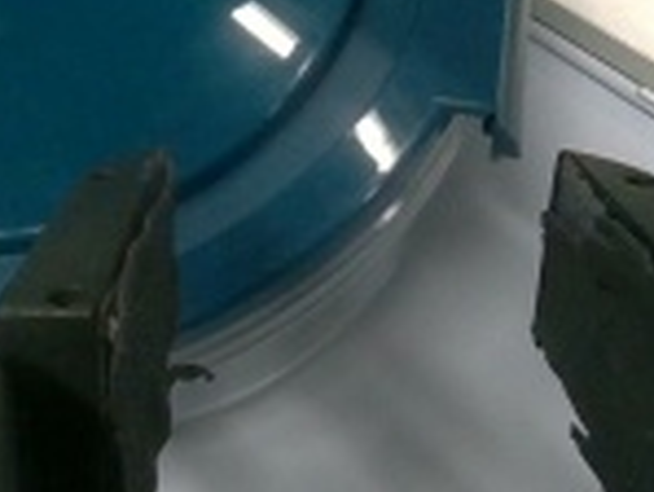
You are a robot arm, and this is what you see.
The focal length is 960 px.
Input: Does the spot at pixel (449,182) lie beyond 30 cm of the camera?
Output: No
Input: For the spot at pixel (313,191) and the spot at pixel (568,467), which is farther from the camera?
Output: The spot at pixel (568,467)
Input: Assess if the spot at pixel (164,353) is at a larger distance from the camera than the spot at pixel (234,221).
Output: No
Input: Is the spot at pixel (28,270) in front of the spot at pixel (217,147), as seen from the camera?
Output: Yes
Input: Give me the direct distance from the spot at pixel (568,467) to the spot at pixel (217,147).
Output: 9.0 cm
